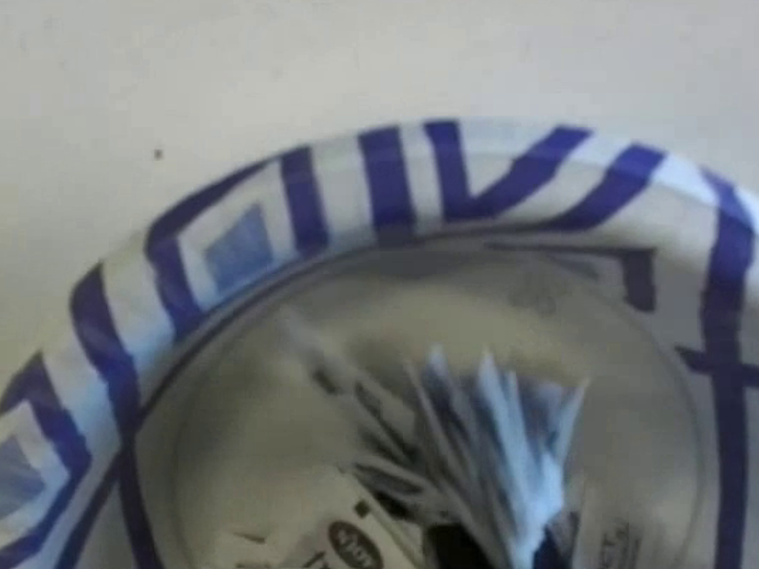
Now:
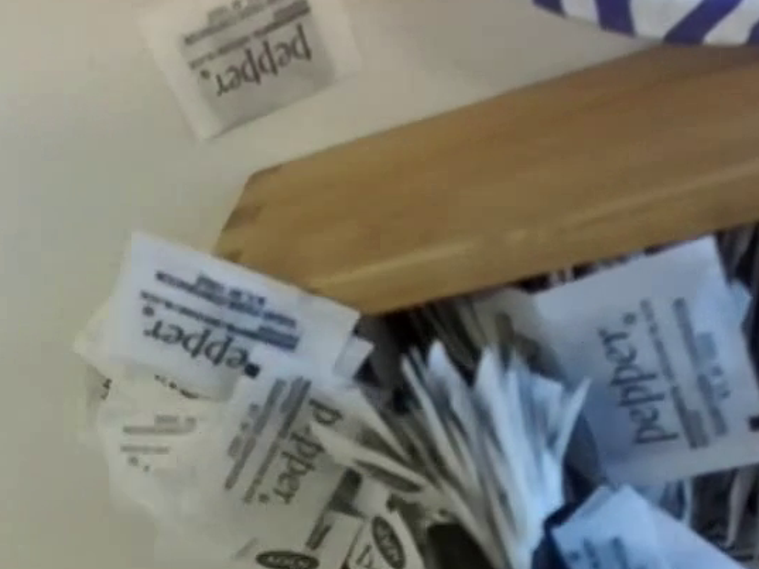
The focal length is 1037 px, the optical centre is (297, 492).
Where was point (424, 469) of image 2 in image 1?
moved
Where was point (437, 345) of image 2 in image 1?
moved
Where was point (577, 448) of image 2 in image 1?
moved
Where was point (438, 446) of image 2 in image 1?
moved
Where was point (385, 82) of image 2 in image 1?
out of view
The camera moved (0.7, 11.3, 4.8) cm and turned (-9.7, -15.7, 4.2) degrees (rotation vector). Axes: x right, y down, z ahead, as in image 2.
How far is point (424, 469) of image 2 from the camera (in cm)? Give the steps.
Match in image 1: it moved, so can't triangulate
Depth by eye ~ 16.8 cm
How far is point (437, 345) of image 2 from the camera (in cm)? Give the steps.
Match in image 1: it moved, so can't triangulate
Depth by eye ~ 16.5 cm
